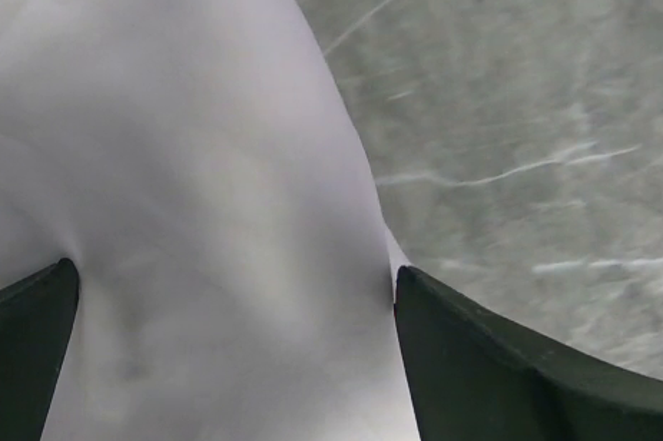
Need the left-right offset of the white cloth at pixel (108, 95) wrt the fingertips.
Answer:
Left 29 millimeters.
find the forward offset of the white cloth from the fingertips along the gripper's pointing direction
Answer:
23 millimeters.
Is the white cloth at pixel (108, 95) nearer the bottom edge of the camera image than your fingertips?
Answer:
No.
